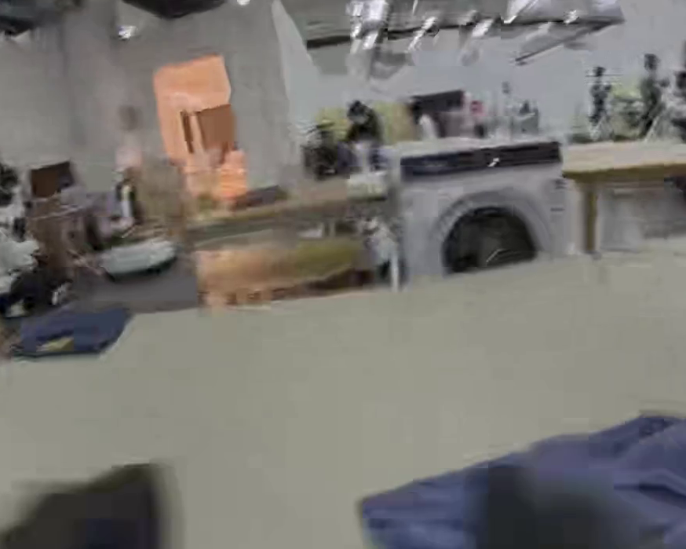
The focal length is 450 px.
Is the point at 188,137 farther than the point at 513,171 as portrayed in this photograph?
Yes

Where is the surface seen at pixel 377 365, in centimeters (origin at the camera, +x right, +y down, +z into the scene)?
(5.7, 14.9, 72.3)

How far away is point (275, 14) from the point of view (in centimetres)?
565.2

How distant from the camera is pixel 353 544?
38.4 centimetres

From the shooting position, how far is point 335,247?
6.607ft

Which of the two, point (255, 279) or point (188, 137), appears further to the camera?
point (188, 137)

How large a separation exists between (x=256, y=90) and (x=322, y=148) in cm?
368.1

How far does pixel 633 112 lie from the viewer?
5.32m

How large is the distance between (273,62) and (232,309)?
18.335 feet

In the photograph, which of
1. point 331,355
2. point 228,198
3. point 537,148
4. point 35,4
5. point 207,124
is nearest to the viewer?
point 331,355

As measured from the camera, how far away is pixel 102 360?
833 mm

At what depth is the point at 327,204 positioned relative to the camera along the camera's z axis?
1.49m

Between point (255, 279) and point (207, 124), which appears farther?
point (207, 124)

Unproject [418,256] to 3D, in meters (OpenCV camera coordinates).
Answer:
(0.254, -0.060, 1.482)

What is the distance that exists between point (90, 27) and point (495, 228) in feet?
19.62

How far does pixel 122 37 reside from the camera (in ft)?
17.57

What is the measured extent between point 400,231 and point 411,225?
54 mm

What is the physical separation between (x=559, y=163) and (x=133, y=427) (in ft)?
4.68

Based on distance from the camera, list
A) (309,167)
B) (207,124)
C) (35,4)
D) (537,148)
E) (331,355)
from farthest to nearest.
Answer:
(207,124)
(35,4)
(309,167)
(537,148)
(331,355)

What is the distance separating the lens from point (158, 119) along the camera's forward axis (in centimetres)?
586.8

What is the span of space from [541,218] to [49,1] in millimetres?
5792

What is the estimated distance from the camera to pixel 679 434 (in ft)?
1.20

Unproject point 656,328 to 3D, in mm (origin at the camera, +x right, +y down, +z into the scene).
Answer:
(540, 94, 649)
